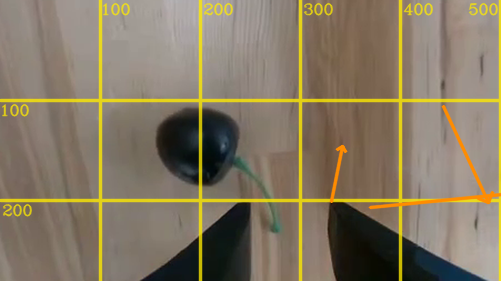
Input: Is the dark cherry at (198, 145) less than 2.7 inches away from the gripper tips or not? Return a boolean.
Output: True
